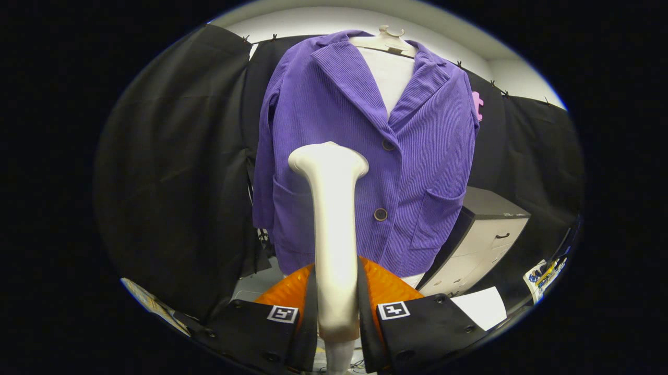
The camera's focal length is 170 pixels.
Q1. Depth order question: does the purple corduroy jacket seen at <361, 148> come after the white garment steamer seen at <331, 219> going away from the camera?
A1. Yes

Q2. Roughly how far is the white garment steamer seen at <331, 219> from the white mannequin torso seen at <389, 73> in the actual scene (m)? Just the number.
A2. 0.313

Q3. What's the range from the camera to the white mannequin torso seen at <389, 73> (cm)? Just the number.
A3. 22.8

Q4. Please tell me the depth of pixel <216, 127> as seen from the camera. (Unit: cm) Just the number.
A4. 66.1

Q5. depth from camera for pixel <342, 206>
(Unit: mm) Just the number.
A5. 139

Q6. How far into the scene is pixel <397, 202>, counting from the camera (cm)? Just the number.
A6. 26.5

